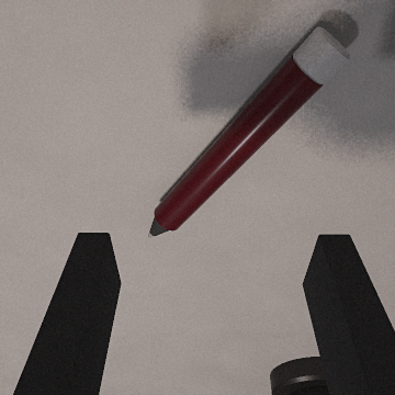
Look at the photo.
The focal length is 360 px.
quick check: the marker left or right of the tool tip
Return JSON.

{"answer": "right"}

